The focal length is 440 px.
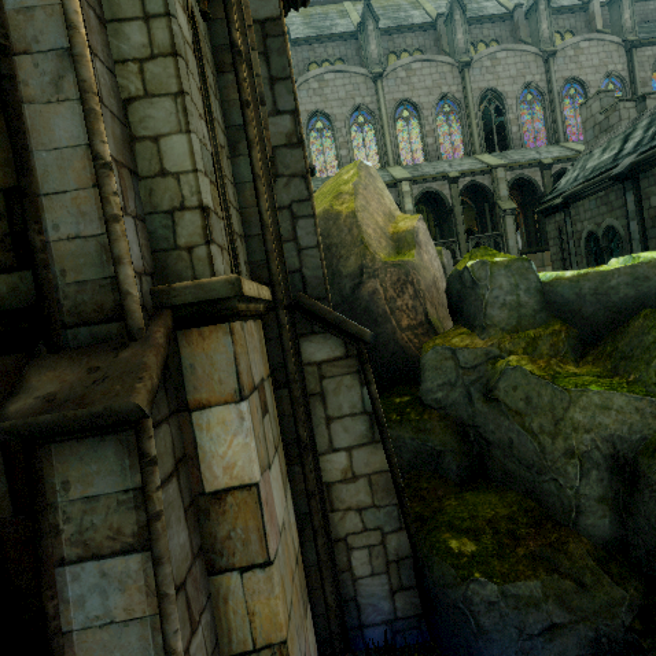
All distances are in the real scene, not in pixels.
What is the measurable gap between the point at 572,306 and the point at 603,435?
6.77ft

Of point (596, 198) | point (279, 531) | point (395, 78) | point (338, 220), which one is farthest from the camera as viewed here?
point (395, 78)

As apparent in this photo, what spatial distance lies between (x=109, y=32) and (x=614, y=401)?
572 cm

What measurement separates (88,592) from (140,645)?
43 centimetres

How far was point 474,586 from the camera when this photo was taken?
4221mm

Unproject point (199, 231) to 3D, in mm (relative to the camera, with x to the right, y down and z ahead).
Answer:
(-943, -723, 3348)

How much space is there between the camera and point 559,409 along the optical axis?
4.86m

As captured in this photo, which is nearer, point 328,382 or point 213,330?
point 213,330

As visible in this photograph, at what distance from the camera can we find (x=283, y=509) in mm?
4199

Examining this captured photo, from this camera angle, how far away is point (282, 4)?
4966mm

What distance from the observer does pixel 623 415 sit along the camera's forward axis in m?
4.53

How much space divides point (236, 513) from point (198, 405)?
86 centimetres

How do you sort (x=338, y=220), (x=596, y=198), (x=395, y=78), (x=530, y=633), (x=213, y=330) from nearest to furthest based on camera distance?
(x=213, y=330)
(x=530, y=633)
(x=338, y=220)
(x=596, y=198)
(x=395, y=78)

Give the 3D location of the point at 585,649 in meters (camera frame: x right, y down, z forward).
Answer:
(2.52, 3.14, 4.13)

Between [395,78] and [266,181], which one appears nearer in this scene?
[266,181]

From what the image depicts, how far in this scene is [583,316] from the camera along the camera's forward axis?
585 centimetres

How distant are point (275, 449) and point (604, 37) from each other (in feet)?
126

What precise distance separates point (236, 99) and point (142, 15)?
153 centimetres

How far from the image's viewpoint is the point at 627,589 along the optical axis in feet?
13.6

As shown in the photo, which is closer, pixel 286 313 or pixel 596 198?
pixel 286 313

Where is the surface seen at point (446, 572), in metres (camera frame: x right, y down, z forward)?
(1.22, 2.50, 4.41)

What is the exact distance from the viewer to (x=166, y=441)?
3025 mm

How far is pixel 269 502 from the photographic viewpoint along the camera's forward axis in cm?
361
